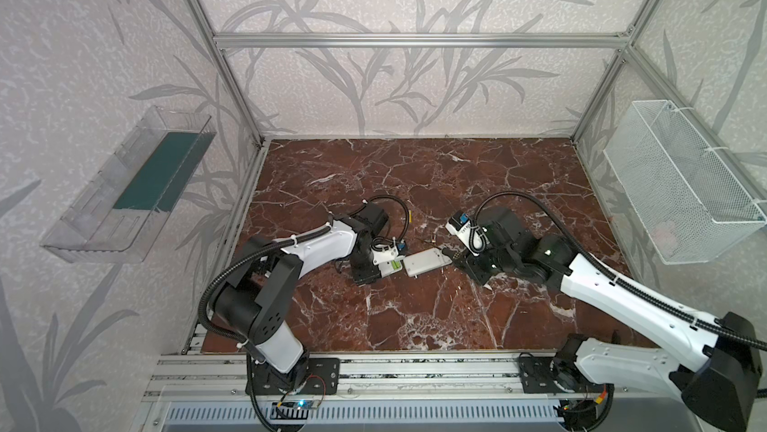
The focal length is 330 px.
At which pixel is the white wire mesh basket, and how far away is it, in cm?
(688, 203), 65.1 cm
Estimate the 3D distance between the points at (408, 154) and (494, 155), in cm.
31.2
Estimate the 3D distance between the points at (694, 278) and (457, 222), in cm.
60.2
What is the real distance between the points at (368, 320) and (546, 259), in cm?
50.0
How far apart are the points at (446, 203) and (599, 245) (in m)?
0.461
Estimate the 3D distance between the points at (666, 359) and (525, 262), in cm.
23.8
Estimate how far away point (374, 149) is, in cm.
122.2
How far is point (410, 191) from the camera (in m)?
1.099
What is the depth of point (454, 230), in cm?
71.0
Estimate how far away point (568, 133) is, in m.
1.293
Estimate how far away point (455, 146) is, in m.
1.234
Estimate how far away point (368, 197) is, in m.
1.089
